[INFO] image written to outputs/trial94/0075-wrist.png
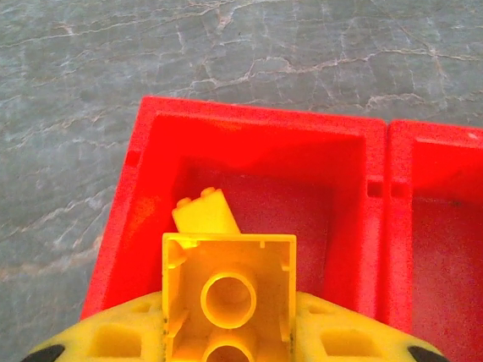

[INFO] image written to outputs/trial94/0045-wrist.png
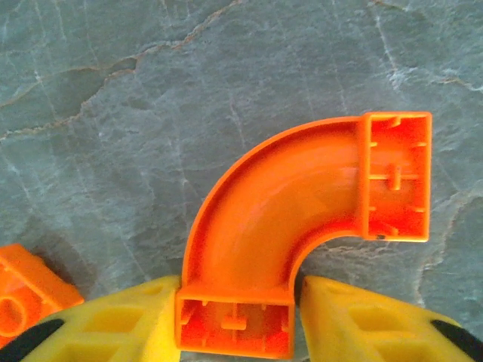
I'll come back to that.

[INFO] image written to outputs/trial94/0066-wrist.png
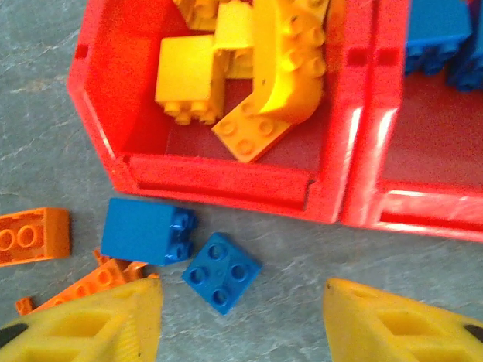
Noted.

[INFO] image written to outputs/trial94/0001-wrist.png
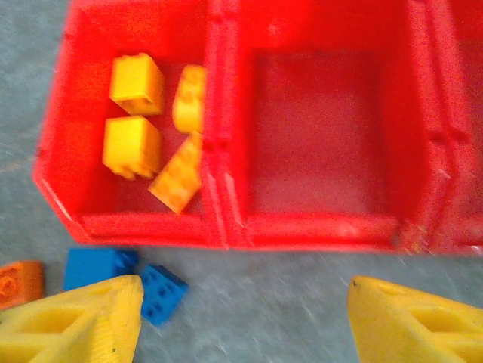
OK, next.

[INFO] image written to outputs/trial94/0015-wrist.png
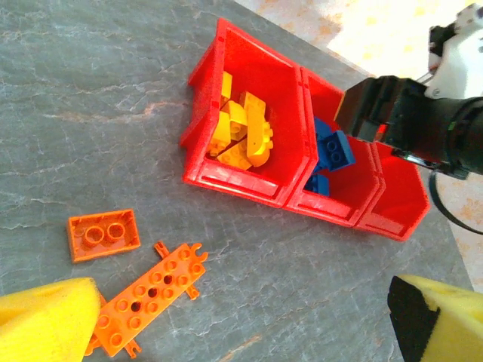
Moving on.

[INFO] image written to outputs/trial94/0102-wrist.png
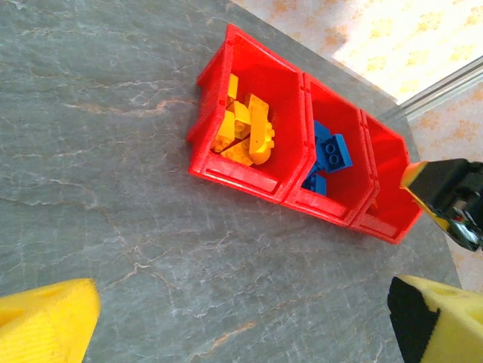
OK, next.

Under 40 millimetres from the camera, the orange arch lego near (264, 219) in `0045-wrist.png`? Nope.
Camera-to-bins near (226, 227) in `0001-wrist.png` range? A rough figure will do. Its depth is about 189 millimetres.
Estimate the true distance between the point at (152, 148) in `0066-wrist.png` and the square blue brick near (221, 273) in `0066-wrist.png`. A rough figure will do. ~81 millimetres
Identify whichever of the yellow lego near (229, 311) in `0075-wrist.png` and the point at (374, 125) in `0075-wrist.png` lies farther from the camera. The point at (374, 125) in `0075-wrist.png` is further away.
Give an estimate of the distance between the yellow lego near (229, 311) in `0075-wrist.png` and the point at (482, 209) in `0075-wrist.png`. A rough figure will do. I get 203 millimetres.
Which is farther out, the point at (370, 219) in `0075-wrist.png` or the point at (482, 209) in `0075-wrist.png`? The point at (482, 209) in `0075-wrist.png` is further.
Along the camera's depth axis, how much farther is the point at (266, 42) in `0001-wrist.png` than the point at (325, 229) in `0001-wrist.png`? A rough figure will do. 63 millimetres.
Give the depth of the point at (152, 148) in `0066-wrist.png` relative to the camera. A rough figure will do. Depth: 177 millimetres.
